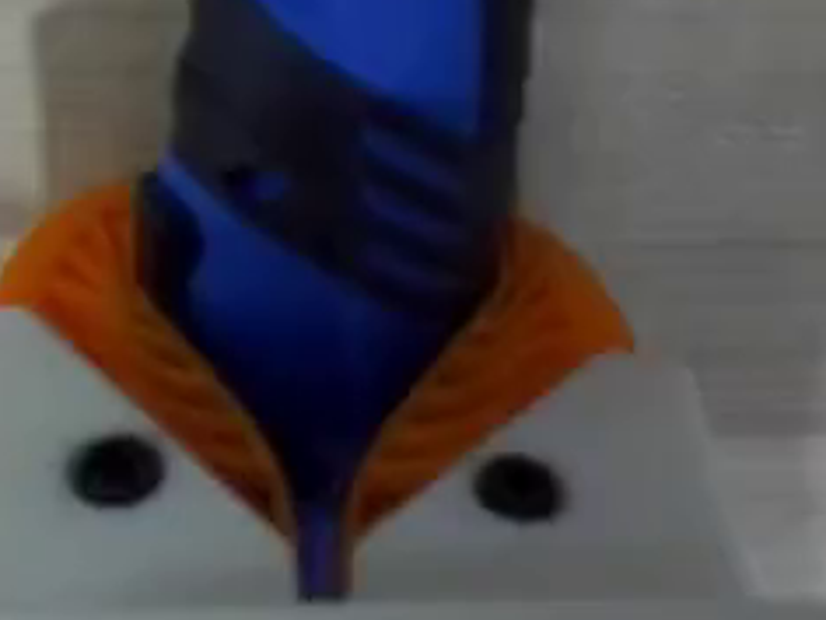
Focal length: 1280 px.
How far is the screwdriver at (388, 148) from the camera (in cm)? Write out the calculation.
True size ≈ 4.6 cm
Endpoints: (174, 142), (517, 152)
Size in pixels = √((517 - 174)² + (152 - 142)²) = 343 px
Distance = focal length × true size / size in pixels = 1280 × 4.6 / 343 = 17.2 cm
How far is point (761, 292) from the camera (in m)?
0.22
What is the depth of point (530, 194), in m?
0.20
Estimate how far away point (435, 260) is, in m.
0.17
